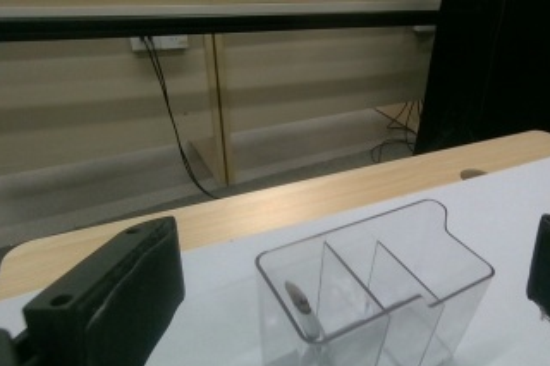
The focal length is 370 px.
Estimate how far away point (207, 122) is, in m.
1.402
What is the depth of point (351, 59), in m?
1.595
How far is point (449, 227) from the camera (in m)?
0.387
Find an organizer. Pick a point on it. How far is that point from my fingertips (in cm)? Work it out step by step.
Where the fingertips would meet: at (348, 231), depth ≈ 11.4 cm
Organizer: at (392, 262), depth ≈ 22.9 cm
Forward = object depth − fingertip depth = 22.9 − 11.4 = 11.5 cm
Right of the fingertips ≈ 3.7 cm
Down from the fingertips ≈ 2.7 cm
Total distance = √(forward² + right² + down²) = √(11.5² + 3.7² + 2.7²) = 12.4 cm
